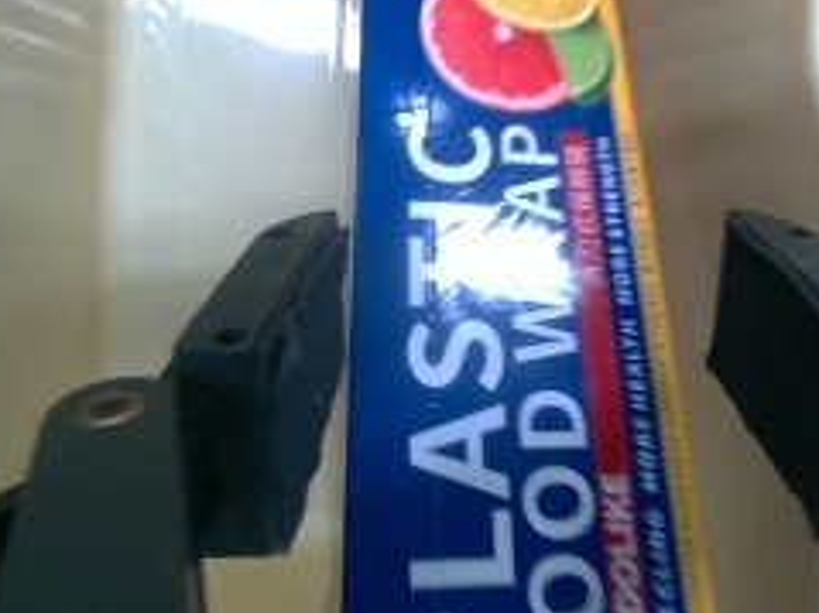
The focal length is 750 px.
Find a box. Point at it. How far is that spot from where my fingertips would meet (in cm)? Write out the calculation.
Where the fingertips would meet: at (522, 268), depth ≈ 11.4 cm
Box: at (505, 203), depth ≈ 9.9 cm
Ahead = object depth − fingertip depth = 9.9 − 11.4 = -1.5 cm
Right of the fingertips ≈ -0.4 cm
Down from the fingertips ≈ -1.0 cm
Straight-line distance = √(ahead² + right² + down²) = √((-1.5)² + (-0.4)² + (-1.0)²) = 1.8 cm
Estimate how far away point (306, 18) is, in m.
0.235
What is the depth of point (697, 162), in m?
0.151
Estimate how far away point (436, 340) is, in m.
0.088
